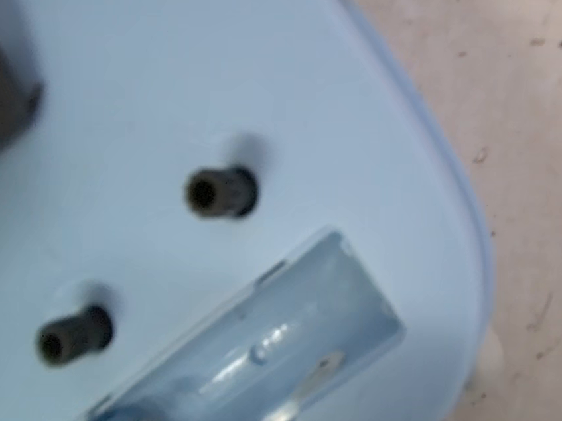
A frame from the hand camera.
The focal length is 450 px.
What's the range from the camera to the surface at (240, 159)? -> 0.064 m.
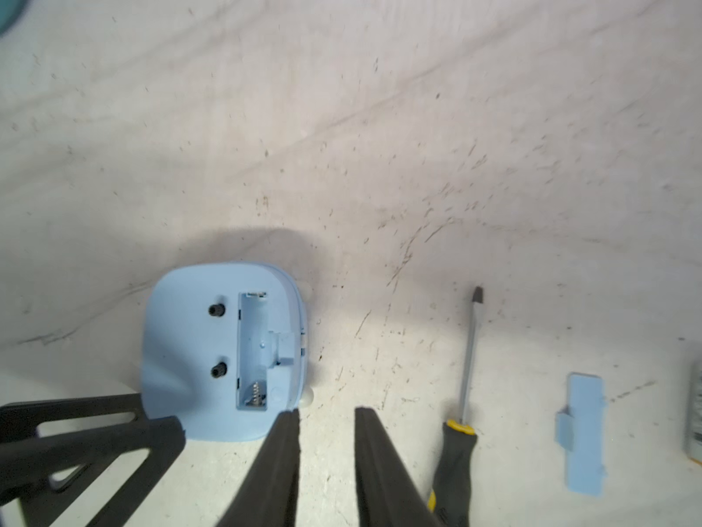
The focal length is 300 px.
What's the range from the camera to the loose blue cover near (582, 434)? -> 0.179 m.
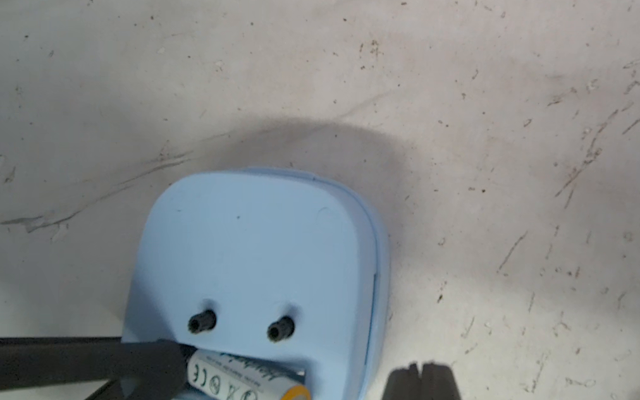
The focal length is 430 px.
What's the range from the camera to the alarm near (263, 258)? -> 0.161 m.
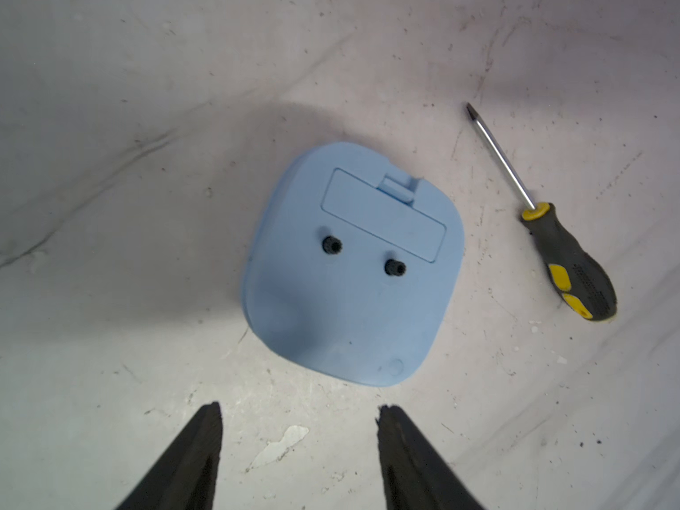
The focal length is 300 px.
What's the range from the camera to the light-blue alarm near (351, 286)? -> 0.126 m.
